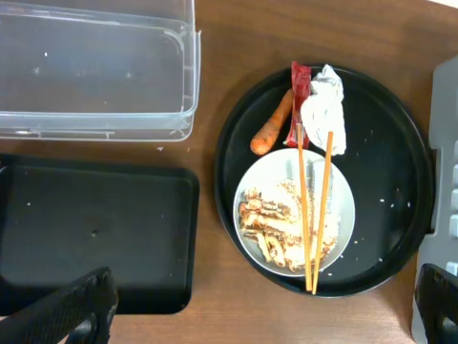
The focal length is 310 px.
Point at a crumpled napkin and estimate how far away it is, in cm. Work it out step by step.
Position in the image: (323, 110)
Endpoints: (320, 72), (324, 150)
Apparent size = sqrt((324 - 320)**2 + (150 - 72)**2) = 78 px
Actual size ~ 12.7 cm
Distance = focal length * actual size / apparent size = 310 * 12.7 / 78 = 50.5 cm
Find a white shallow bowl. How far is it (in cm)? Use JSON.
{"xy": [343, 186], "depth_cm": 48.3}
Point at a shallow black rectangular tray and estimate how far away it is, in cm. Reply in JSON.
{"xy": [77, 229], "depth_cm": 41.3}
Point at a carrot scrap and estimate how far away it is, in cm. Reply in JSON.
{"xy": [273, 124], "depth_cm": 46.4}
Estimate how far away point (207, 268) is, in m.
0.44
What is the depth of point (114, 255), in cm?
41.7
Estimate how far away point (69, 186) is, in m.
0.42
